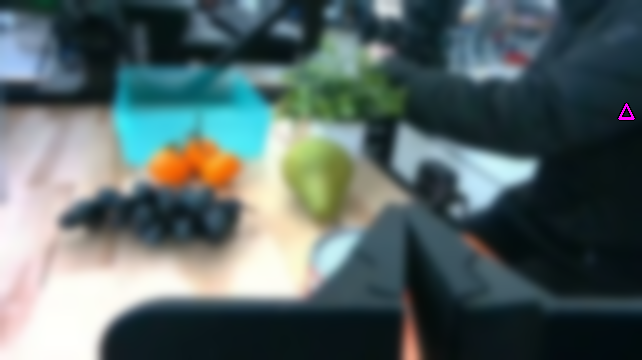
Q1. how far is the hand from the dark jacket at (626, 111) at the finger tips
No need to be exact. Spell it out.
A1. forty-three centimetres

